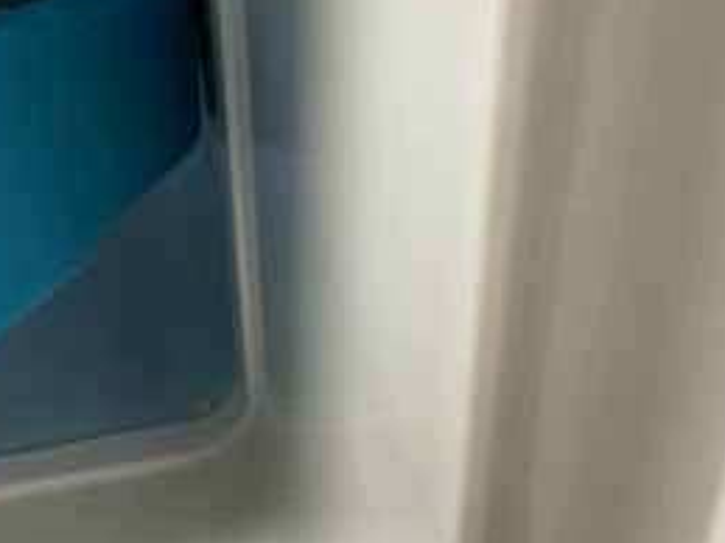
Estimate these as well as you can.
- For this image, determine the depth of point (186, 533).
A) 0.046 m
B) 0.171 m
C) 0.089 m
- B)
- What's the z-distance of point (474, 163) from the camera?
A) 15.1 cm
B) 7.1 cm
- B)
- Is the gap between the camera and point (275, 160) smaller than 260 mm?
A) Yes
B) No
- A)
